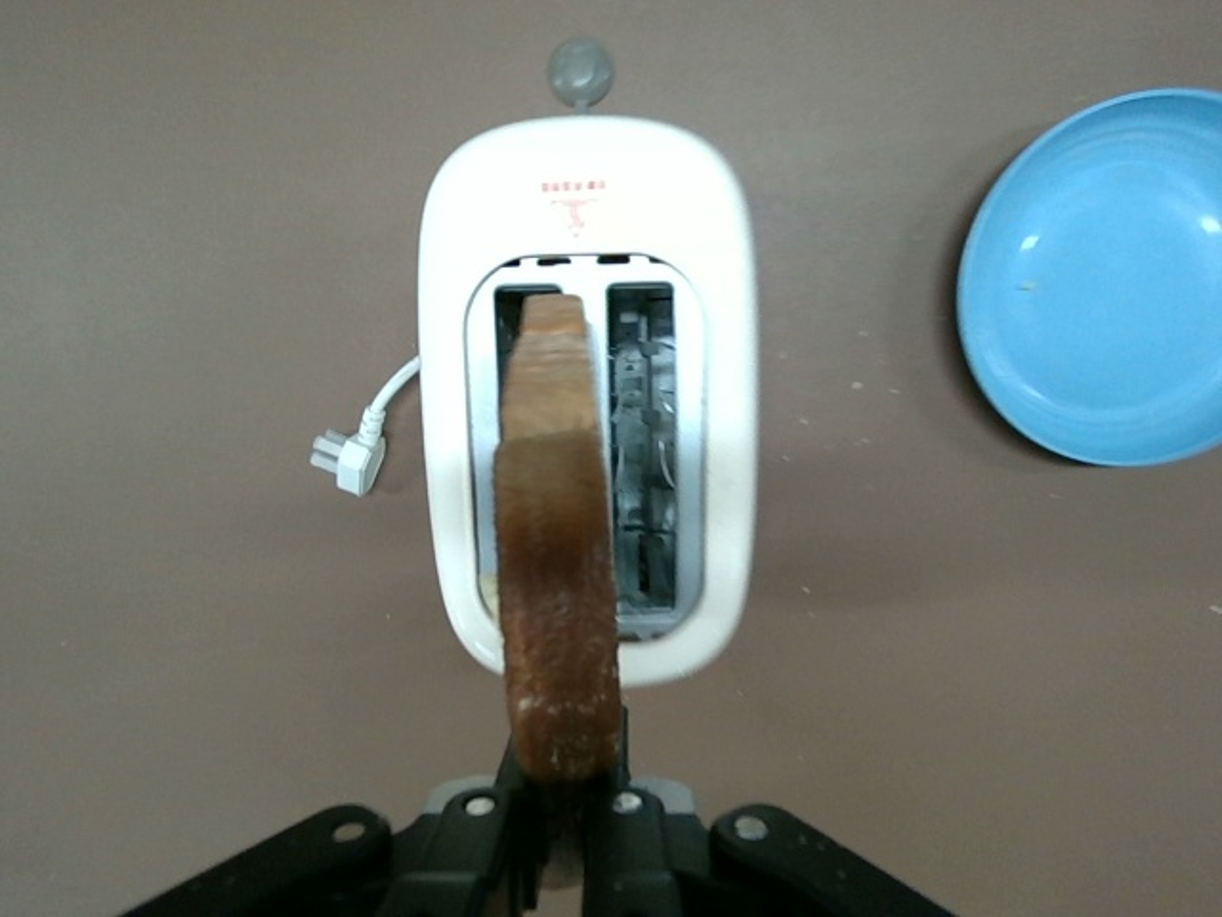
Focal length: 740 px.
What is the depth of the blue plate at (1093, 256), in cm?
39.7
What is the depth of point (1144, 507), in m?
0.445
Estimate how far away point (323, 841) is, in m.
0.106
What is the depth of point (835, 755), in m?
0.478
